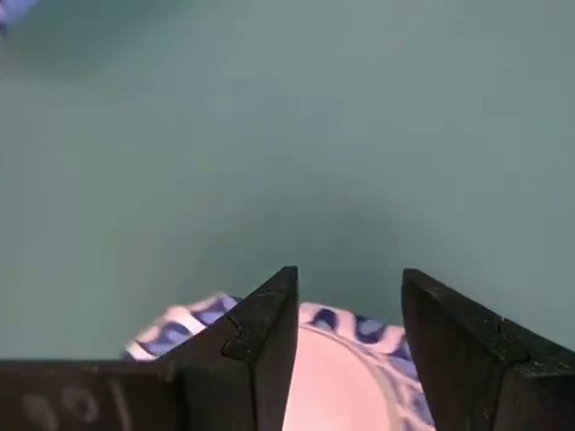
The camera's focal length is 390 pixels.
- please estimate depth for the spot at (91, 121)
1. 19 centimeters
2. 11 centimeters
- 1
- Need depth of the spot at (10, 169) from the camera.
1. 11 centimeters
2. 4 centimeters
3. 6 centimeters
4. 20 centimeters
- 4
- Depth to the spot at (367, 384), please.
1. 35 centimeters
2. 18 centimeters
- 2
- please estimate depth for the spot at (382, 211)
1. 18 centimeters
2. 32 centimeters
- 1
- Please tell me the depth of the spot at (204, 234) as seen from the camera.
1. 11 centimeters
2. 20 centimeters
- 2
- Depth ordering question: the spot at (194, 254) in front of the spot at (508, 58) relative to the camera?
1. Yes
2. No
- 2
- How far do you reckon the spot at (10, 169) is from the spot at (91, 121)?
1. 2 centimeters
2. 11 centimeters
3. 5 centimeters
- 3
